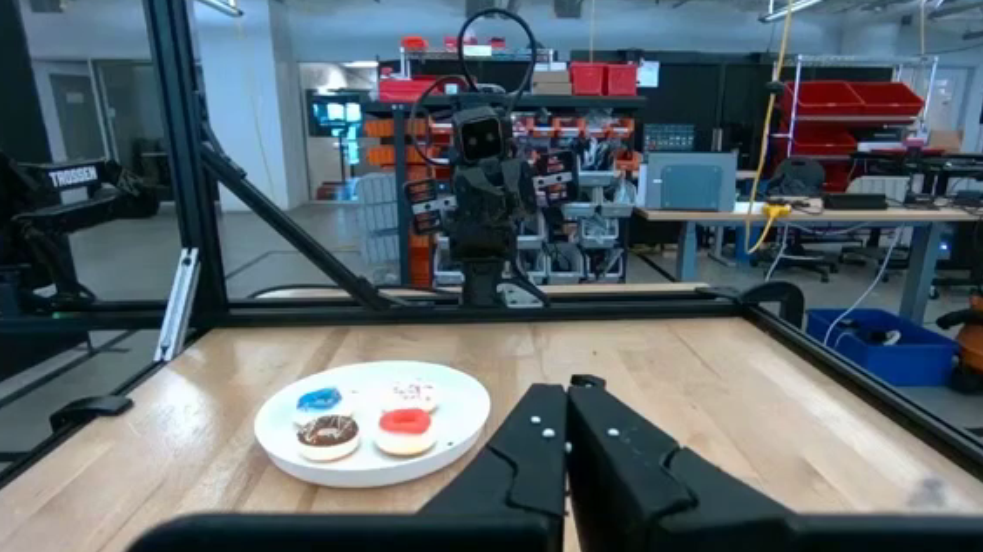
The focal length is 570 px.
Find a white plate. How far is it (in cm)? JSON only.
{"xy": [368, 469], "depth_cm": 39.4}
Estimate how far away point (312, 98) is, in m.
4.801
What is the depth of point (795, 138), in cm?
362.4
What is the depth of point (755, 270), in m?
3.585
